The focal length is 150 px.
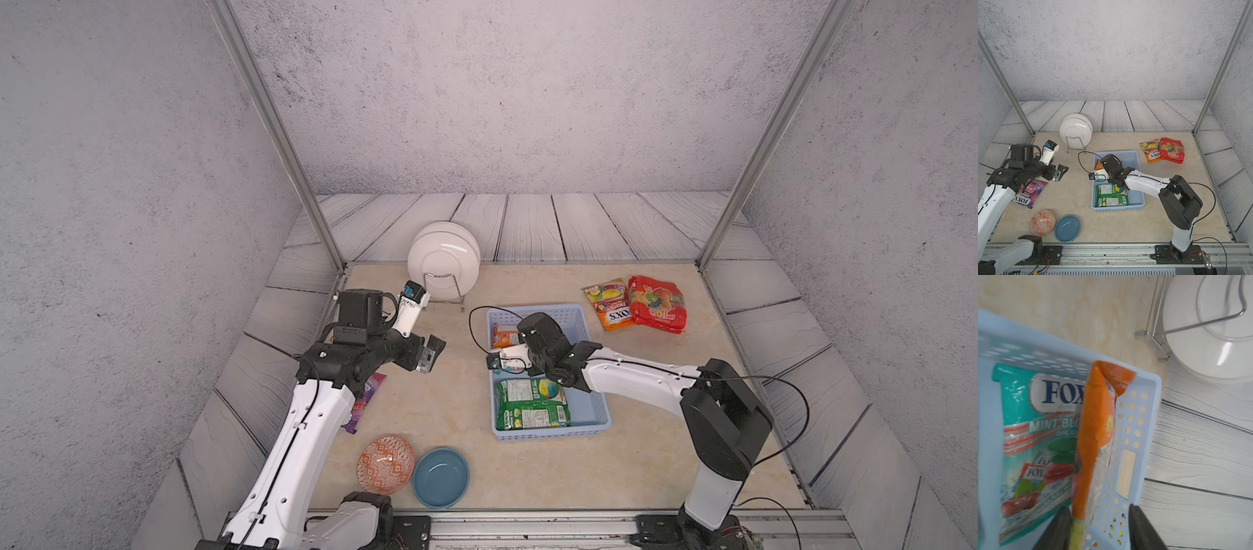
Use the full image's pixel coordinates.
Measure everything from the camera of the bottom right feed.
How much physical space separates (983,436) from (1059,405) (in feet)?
0.209

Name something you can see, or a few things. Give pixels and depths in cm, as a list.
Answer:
- teal plastic candy bag (1035, 441): 13.0 cm
- upended orange bag (1095, 429): 7.7 cm

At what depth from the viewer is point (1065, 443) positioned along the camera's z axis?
0.156 metres

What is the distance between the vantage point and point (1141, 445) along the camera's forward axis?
19.6 cm

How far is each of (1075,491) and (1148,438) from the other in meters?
0.130

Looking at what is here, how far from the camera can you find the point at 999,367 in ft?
0.340

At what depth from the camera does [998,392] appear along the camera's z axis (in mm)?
112

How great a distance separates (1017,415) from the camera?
11.4 centimetres

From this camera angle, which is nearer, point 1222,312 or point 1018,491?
point 1018,491

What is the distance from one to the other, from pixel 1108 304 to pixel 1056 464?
19.1 cm

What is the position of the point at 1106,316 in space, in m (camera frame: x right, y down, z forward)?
(-0.013, -0.114, 0.204)

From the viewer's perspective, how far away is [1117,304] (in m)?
0.216

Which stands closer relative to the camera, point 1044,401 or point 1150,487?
point 1044,401

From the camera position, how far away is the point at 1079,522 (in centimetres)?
7.9

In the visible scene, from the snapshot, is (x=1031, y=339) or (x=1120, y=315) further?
(x=1120, y=315)

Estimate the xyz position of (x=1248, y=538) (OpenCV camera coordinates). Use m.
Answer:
(0.289, 0.257, 0.351)

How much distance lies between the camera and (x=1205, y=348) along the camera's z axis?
0.244 m
